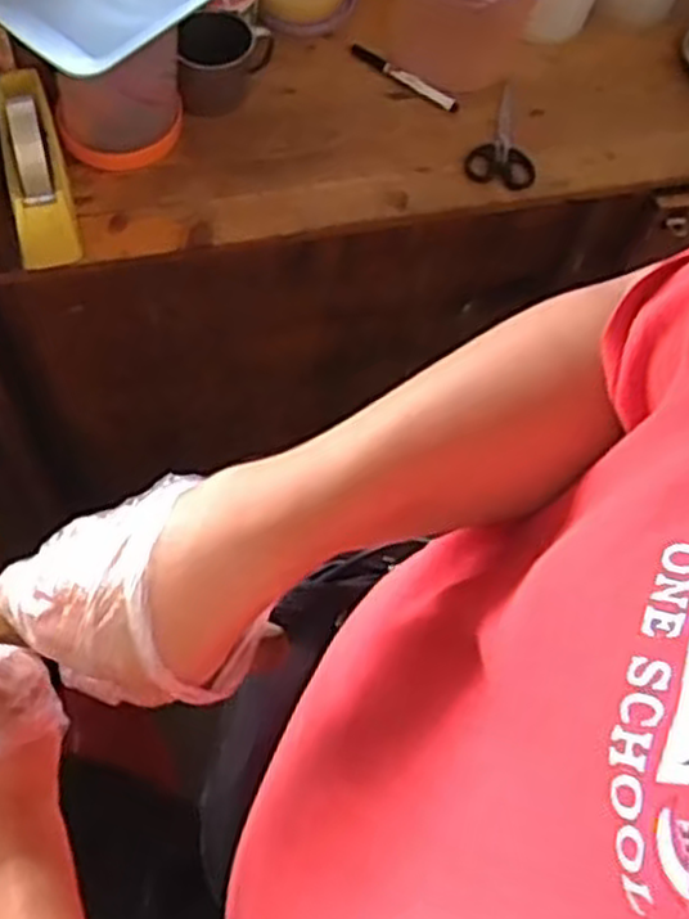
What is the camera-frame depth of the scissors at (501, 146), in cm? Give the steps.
Opposite edges: (506, 83), (506, 190)
Real size across the view ≈ 10.8 cm
Size in pixels = 190 − 83 = 107 px
Focal length ≈ 940 px
Depth = focal length × real size / size in pixels = 940 × 10.8 / 107 = 94.9 cm
